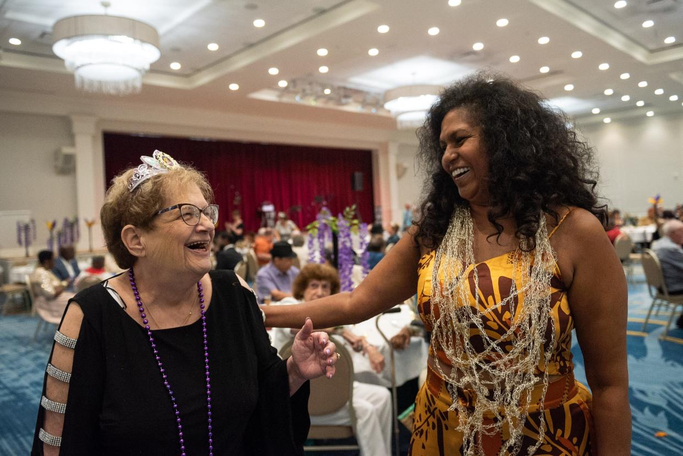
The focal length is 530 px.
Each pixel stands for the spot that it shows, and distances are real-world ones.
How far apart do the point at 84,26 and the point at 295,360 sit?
21.4ft

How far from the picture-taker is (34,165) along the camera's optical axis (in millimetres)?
11539

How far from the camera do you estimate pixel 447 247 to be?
1.53 metres

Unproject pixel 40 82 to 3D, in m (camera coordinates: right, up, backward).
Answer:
(-5.77, 2.79, -10.14)

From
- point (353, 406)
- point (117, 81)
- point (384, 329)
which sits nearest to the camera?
point (353, 406)

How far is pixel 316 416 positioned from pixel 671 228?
15.7 feet

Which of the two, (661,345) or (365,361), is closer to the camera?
(365,361)

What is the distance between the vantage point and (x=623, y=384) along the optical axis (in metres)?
1.38

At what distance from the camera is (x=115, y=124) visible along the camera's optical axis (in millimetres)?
12328

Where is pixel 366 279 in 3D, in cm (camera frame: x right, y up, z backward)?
(8, -17, -171)

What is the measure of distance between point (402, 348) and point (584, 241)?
216 cm

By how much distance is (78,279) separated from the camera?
6.92 metres

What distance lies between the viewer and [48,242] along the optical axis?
10.5m

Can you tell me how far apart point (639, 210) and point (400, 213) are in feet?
26.1

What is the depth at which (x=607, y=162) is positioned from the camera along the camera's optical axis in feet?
59.8

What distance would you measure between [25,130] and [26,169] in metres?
0.83

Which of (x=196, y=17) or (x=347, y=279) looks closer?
(x=347, y=279)

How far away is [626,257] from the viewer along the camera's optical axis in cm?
916

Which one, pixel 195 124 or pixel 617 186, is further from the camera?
pixel 617 186

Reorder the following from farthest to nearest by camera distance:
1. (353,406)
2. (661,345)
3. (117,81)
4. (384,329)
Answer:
(117,81)
(661,345)
(384,329)
(353,406)

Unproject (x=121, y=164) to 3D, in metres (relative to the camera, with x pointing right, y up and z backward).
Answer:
(-5.54, 1.61, -13.31)

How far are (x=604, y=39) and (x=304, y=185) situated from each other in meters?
10.3

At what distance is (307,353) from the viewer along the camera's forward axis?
1.45 meters
